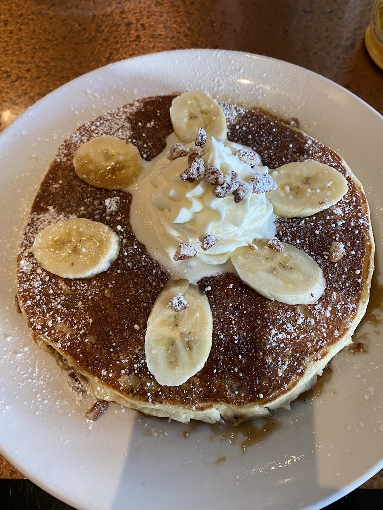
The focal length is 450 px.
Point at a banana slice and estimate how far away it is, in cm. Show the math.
Pixel: (178, 334)
Edges: (169, 385), (187, 280)
Apparent size = √((187 − 169)² + (385 − 280)²) = 107 px
Real size ≈ 5.4 cm
Distance from the camera = focal length × real size / apparent size = 450 × 5.4 / 107 = 22.7 cm
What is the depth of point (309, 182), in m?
0.261
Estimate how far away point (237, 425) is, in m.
0.241
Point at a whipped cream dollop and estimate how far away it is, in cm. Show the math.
Pixel: (196, 211)
Edges: (130, 212), (272, 210)
Apparent size = √((272 − 130)² + (212 − 210)²) = 142 px
Real size ≈ 7.8 cm
Distance from the camera = focal length × real size / apparent size = 450 × 7.8 / 142 = 24.7 cm
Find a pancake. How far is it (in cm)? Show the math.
Pixel: (239, 313)
Edges: (19, 272), (367, 297)
Apparent size = √((367 − 19)² + (297 − 272)²) = 349 px
Real size ≈ 19.0 cm
Distance from the camera = focal length × real size / apparent size = 450 × 19.0 / 349 = 24.5 cm
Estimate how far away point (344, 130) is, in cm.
29.7
